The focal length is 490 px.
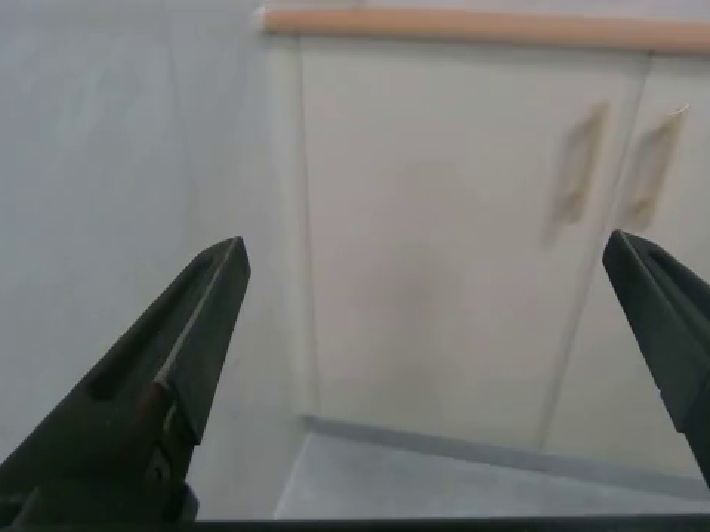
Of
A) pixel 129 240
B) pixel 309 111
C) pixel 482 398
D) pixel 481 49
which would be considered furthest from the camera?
pixel 482 398

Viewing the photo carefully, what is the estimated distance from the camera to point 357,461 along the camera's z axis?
0.904 metres

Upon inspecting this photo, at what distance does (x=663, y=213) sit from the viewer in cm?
57.1

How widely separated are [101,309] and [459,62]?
434mm

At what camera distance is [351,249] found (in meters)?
0.681

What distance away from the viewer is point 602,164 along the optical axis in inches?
21.95

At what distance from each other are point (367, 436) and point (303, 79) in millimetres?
653

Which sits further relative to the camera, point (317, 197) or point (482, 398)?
point (482, 398)

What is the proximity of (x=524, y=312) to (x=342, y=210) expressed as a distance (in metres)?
0.298

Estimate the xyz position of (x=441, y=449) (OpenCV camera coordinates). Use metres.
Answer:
(0.165, 0.349, 0.898)

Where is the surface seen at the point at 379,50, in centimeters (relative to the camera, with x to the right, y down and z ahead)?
(2.8, -24.4, 54.6)

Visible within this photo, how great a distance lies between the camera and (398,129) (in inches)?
23.05

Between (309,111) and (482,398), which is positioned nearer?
(309,111)

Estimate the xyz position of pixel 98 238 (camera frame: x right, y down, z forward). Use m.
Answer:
(-0.190, -0.020, 0.372)

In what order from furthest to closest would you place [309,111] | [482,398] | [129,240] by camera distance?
[482,398] → [309,111] → [129,240]

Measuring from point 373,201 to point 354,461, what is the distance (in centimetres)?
52.6

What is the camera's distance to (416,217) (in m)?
0.638

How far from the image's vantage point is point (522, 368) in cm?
72.8

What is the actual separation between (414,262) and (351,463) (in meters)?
0.450

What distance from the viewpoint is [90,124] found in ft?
1.159

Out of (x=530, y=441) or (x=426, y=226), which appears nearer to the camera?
(x=426, y=226)

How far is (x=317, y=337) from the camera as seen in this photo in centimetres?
77.2

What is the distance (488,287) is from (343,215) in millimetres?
227
